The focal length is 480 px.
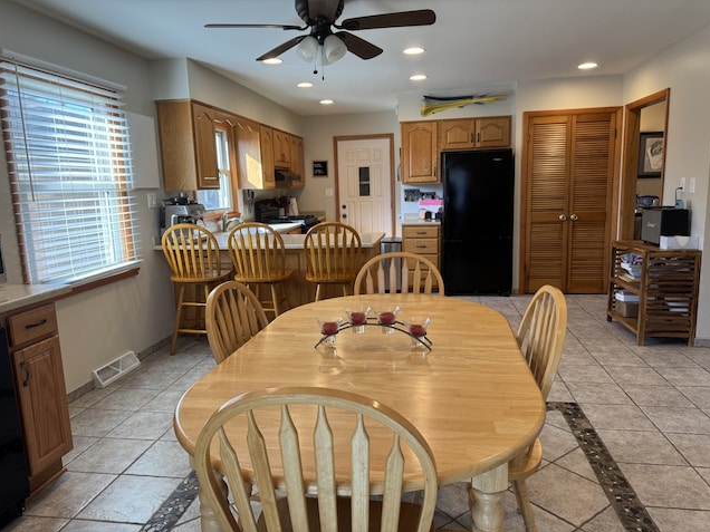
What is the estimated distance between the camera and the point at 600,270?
17.3ft

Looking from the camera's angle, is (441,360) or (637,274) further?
(637,274)

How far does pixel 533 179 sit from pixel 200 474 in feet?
16.4

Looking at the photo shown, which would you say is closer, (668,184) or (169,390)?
(169,390)

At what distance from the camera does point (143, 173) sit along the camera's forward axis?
11.7 feet

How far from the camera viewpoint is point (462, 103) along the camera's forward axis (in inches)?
211

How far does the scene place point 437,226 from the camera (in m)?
5.32

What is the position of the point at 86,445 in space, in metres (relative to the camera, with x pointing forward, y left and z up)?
(2.40, 1.35, -0.90)

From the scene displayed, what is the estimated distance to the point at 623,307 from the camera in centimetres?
397

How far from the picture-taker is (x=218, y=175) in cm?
424

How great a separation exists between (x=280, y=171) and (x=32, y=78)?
3433mm

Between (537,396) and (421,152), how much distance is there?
4.63 m

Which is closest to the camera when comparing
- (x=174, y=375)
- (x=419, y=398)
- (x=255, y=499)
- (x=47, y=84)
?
(x=419, y=398)

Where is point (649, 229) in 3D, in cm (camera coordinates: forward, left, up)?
(382, -234, 29)

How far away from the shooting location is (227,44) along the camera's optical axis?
3.39 m

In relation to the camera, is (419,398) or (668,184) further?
(668,184)

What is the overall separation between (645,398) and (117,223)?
3.59 m

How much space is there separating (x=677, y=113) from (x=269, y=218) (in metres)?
4.38

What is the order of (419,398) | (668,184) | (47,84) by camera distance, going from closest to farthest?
(419,398), (47,84), (668,184)

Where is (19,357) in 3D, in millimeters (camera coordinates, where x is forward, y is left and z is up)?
(1887, 1322, -361)

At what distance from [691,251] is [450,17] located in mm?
2396

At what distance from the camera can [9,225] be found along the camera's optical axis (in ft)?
8.33

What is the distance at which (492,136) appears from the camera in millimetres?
5400
